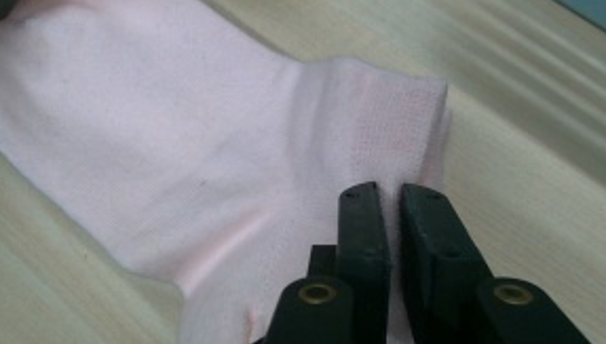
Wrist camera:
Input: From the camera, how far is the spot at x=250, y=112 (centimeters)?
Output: Looks like 14.6 cm.
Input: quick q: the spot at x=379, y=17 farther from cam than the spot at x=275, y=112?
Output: Yes.
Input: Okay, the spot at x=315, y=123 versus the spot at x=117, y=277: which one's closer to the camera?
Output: the spot at x=315, y=123
